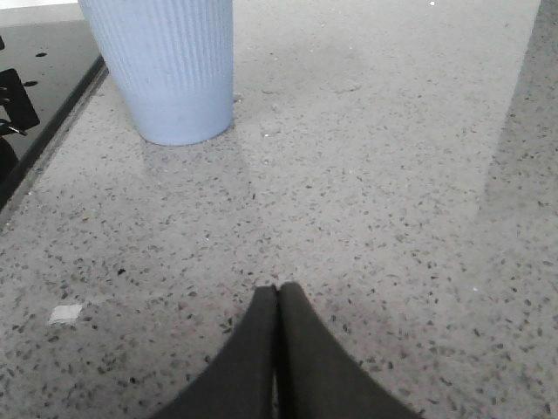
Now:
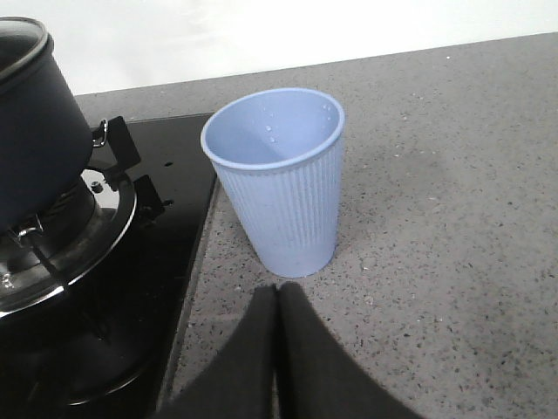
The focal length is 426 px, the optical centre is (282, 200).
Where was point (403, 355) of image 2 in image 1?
[302, 204]
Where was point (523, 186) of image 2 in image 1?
[442, 68]
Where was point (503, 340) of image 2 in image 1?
[420, 184]
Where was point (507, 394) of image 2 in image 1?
[425, 230]
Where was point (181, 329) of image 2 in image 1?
[18, 196]
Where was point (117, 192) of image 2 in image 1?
out of view
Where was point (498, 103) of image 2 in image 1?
[417, 15]
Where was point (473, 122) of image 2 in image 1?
[393, 27]
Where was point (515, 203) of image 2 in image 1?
[435, 81]
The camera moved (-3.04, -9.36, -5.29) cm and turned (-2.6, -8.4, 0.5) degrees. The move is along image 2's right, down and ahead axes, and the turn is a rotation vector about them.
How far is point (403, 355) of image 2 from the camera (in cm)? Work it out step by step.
In image 1: (302, 204)
Lens distortion: small
Without the rotation = (302, 204) rotated by (2.6, 8.4, -0.5) degrees = (365, 184)
Parallax in y = 184 − 355 = -171 px
Pixels from centre = 184 − 200 = -16 px
Depth = (focal length × move down − pixels from centre × move ahead) / parallax = (426 × (-9.36) − (-16) × (-5.29)) / (-171) = (-3987.36 − 84.64) / (-171) = -4072 / (-171) = 23.8 cm
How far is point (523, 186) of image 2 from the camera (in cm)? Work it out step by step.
In image 1: (442, 68)
Lens distortion: small
Without the rotation = (442, 68) rotated by (2.6, 8.4, -0.5) degrees = (520, 34)
Parallax in y = 34 − 186 = -152 px
Pixels from centre = 34 − 200 = -166 px
Depth = (focal length × move down − pixels from centre × move ahead) / parallax = (426 × (-9.36) − (-166) × (-5.29)) / (-152) = (-3987.36 − 878.14) / (-152) = -4865.5 / (-152) = 32.0 cm
